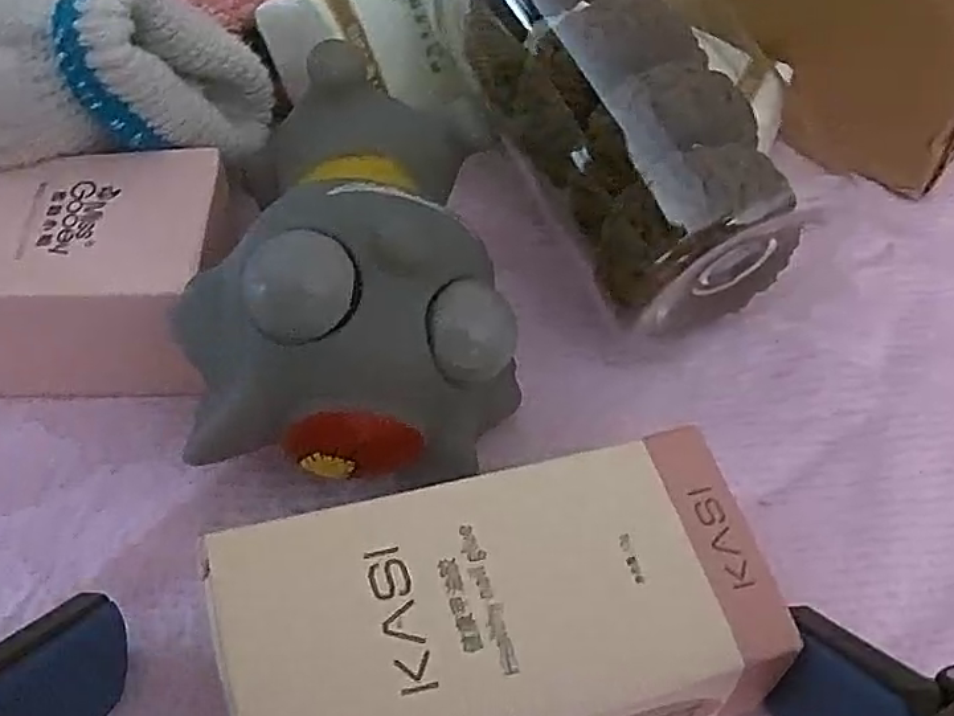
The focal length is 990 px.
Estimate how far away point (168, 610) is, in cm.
15.1
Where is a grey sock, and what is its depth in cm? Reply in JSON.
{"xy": [44, 74], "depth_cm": 15.9}
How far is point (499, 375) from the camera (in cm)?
15.5
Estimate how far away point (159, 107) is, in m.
0.169
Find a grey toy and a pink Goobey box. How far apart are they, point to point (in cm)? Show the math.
Grey toy: pixel (349, 297), depth ≈ 14.2 cm
Pink Goobey box: pixel (19, 283), depth ≈ 15.9 cm
Offset in the image plane ≈ 6.0 cm
Depth offset = 15.9 - 14.2 = 1.7 cm
Distance = √(offset in the image plane² + depth offset²) = √(6.0² + 1.7²) = 6.2 cm
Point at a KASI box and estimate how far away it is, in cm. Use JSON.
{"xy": [482, 654], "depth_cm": 12.6}
